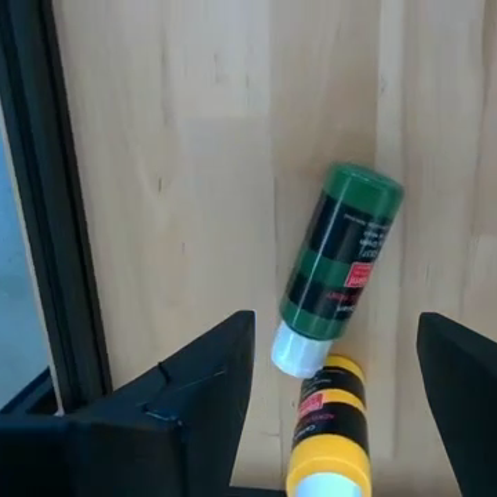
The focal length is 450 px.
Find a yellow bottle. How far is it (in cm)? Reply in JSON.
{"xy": [327, 435], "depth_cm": 18.1}
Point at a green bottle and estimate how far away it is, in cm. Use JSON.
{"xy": [334, 262], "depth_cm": 19.0}
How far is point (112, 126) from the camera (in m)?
0.21
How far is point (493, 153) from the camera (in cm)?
19.9
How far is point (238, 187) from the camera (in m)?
0.22
